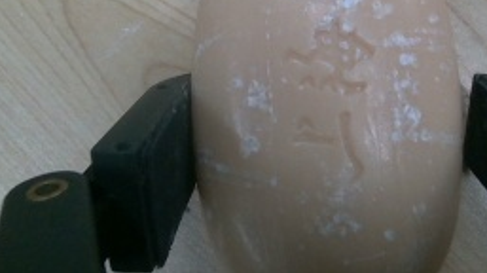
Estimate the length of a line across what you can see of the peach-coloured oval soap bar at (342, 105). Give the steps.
True size ≈ 4.9 cm
Opposite edges: (194, 105), (459, 105)
Apparent size = 459 - 194 = 265 px
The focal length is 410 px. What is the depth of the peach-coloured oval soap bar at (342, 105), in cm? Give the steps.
Distance = focal length · true size / apparent size = 410 · 4.9 / 265 = 7.6 cm
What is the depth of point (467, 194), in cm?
10.3
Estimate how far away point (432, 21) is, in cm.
7.7
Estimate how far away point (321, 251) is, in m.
0.069
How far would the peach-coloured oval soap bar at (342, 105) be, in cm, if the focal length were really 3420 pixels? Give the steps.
Distance = focal length · true size / apparent size = 3420 · 4.9 / 265 = 63.2 cm
